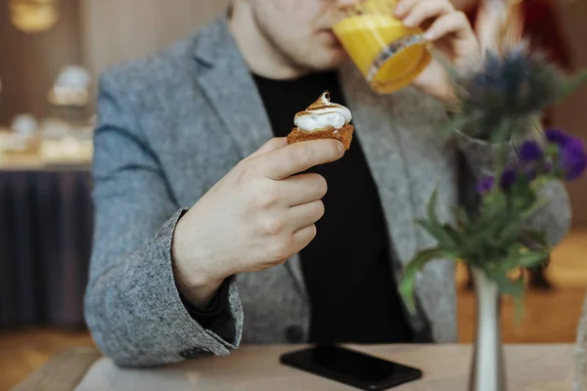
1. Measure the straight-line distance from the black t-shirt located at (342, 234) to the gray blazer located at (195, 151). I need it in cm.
Approximately 20 cm.
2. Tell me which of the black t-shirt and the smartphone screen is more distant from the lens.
the black t-shirt
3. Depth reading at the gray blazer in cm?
The camera is 122 cm from the gray blazer.
